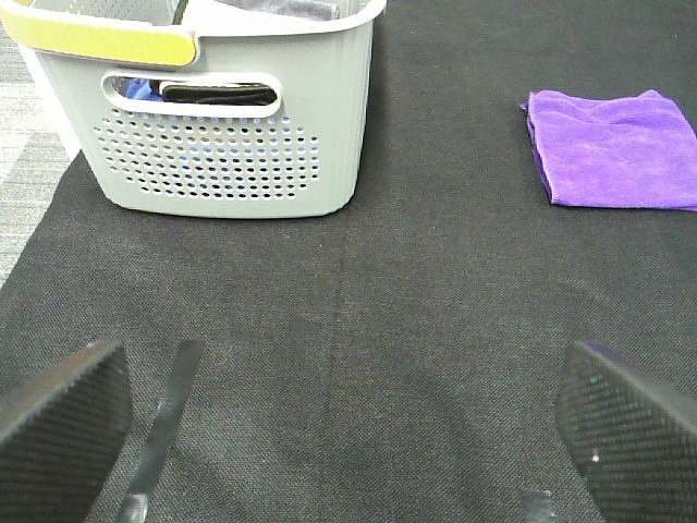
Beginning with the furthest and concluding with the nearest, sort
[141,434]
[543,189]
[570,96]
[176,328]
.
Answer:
[570,96], [543,189], [176,328], [141,434]

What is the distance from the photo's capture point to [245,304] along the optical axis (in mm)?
423

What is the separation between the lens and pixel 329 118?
41.0 cm

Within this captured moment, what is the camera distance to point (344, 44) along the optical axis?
0.37 meters

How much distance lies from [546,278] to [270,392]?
240mm

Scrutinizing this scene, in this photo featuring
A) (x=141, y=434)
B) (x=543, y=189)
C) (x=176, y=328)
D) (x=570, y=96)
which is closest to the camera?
(x=141, y=434)

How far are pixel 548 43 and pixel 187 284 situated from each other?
21.24 inches

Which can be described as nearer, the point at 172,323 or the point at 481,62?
the point at 172,323

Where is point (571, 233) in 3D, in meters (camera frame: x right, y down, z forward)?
(0.198, -0.003, 0.477)

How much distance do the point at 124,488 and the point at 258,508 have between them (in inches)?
3.31

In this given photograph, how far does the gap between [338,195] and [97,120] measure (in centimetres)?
20.0

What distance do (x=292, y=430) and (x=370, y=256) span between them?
6.28 inches

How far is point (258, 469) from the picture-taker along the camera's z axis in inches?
13.49

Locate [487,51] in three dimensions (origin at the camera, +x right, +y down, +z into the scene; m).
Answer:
(0.175, -0.231, 0.672)

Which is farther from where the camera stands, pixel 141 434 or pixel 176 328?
pixel 176 328

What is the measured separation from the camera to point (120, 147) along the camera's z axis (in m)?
0.43

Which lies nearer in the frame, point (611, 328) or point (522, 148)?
point (611, 328)

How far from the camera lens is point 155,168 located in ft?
1.45

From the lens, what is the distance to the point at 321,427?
0.36 meters

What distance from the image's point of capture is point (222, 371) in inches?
15.20

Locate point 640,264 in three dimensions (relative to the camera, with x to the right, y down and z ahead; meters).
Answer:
(0.247, 0.022, 0.456)

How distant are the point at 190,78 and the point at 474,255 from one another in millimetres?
265

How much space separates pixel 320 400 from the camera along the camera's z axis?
0.37m
